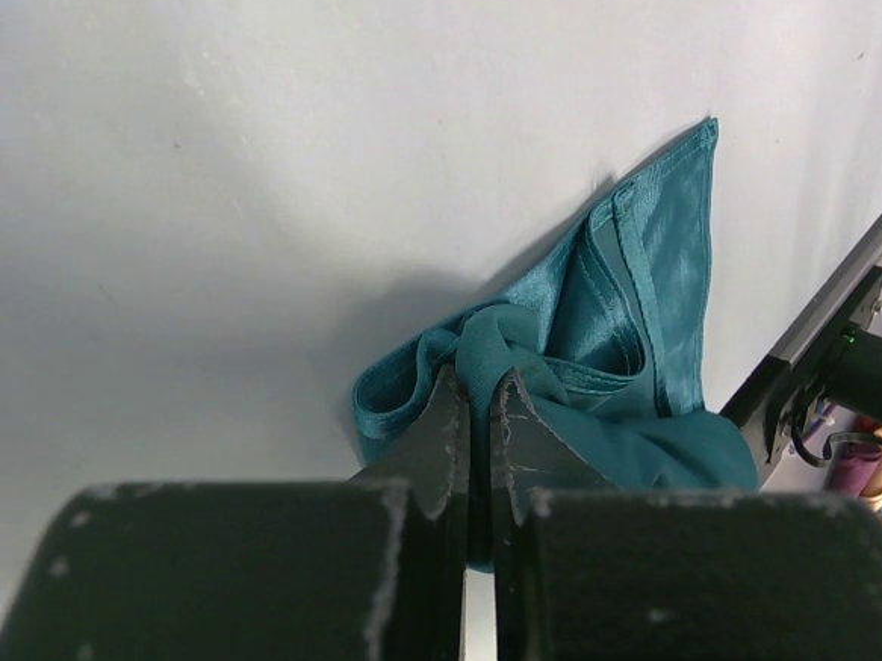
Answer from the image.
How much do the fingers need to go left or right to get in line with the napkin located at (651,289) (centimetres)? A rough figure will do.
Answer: right: 6 cm
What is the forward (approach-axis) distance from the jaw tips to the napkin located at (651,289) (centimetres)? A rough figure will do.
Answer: 5 cm
